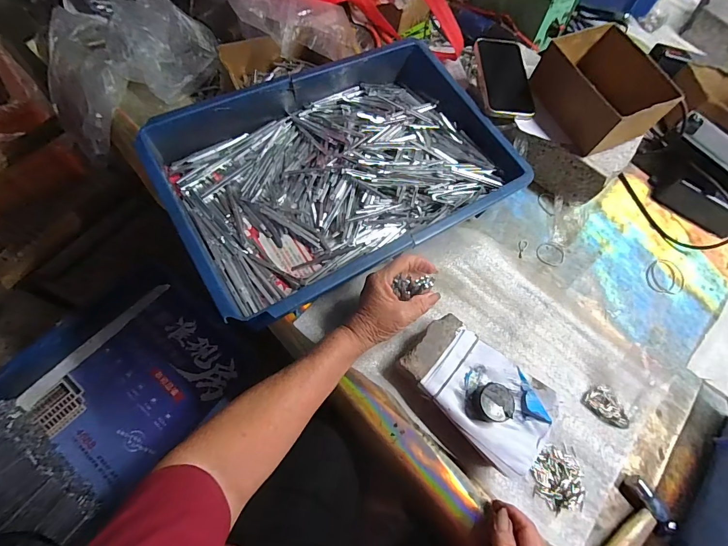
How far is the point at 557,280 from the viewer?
1.695 ft

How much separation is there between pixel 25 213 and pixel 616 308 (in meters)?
1.24

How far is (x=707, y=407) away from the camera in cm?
47.3

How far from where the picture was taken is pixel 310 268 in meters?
0.47

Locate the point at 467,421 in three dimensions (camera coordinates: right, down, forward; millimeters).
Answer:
(109, 157, 388)

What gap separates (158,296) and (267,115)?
1.298 ft

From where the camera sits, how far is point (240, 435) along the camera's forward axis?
30.8cm

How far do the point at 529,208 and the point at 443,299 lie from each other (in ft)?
0.69

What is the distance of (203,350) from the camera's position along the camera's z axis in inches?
26.02

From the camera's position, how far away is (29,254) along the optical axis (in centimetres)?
62.8

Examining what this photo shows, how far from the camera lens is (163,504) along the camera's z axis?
0.803 ft

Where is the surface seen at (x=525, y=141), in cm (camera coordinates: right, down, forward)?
(22.7, -18.6, 51.9)

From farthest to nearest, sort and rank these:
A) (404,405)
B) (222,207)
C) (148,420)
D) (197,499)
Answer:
(148,420) > (222,207) > (404,405) > (197,499)

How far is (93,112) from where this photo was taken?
0.51 meters

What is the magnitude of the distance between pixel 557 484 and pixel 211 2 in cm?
80.1

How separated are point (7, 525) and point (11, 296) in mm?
584

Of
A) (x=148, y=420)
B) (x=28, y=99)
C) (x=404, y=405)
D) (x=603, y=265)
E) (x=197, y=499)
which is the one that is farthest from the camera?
(x=28, y=99)

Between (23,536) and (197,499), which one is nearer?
(197,499)

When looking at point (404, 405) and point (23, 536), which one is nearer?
point (404, 405)

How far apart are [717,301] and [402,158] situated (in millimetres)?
503

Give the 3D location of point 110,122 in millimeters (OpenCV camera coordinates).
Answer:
(-364, -216, 529)

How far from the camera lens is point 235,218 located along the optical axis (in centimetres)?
46.9
